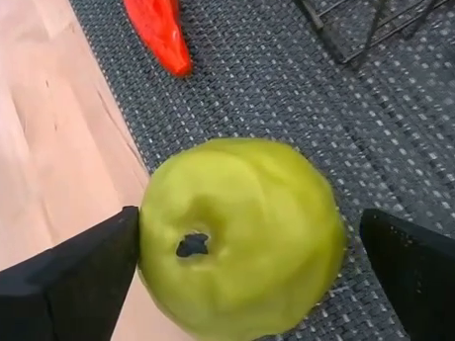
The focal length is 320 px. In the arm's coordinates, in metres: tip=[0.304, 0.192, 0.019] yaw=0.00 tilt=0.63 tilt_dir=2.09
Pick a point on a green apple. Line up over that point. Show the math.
Green apple: pixel (243, 236)
Going straight down, the gripper lands at: (255, 219)
Gap right in the picture ≈ 0.003 m
Gap up in the picture ≈ -0.005 m
Picture right, in the arm's axes = (cos(yaw), sin(yaw)) = (cos(0.00), sin(0.00)) = (1.000, 0.000)
Picture up, in the arm's axes = (-sin(yaw), cos(yaw)) = (0.000, 1.000)
Move = gap right × picture right + gap up × picture up = 0.003 × (1.000, 0.000) + (-0.005) × (0.000, 1.000) = (0.003, -0.005) m
New position = tip + move = (0.304, 0.192) + (0.003, -0.005) = (0.307, 0.187) m
Length of the move = √(0.003² + (-0.005)²) = 0.006 m
Lined up already (within 0.02 m)? 0.006 < 0.02, so yes
